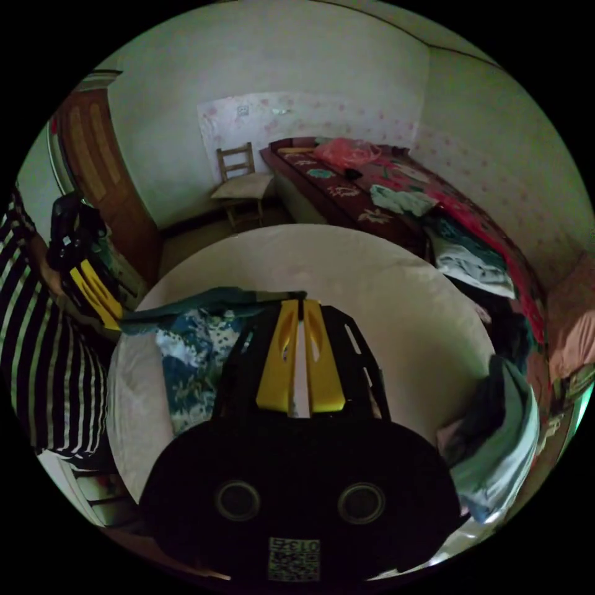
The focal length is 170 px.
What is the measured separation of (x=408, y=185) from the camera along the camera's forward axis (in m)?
1.054

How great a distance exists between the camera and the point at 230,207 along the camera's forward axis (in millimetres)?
1407

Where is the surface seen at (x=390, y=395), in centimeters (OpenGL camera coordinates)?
(18.5, -18.7, -29.1)

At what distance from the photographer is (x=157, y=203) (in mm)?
1359

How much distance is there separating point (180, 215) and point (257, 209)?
952 millimetres

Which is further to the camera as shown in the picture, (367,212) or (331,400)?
(367,212)

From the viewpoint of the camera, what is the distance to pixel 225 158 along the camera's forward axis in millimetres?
1303

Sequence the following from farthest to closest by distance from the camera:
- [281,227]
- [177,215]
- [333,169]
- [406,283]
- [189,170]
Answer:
1. [177,215]
2. [189,170]
3. [333,169]
4. [281,227]
5. [406,283]

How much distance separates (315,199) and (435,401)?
42.77 inches

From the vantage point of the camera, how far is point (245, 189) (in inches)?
50.61

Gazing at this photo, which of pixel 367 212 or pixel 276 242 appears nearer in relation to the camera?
pixel 276 242

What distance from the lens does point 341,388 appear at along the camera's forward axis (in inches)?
2.52

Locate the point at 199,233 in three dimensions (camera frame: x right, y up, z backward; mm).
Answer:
(-1128, 779, -1686)

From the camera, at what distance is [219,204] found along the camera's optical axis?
1.659 meters

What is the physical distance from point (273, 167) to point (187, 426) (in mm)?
1878

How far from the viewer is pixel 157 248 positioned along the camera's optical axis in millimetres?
1488

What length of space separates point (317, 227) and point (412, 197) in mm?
770

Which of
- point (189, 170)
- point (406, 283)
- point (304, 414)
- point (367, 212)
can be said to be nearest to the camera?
point (304, 414)

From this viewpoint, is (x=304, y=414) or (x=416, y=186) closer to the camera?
(x=304, y=414)

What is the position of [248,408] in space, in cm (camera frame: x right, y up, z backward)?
(-1.9, -4.0, -5.7)

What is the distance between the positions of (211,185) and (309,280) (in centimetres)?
188.2

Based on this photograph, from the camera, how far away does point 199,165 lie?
50.10 inches

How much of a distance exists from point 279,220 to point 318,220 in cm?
77.4
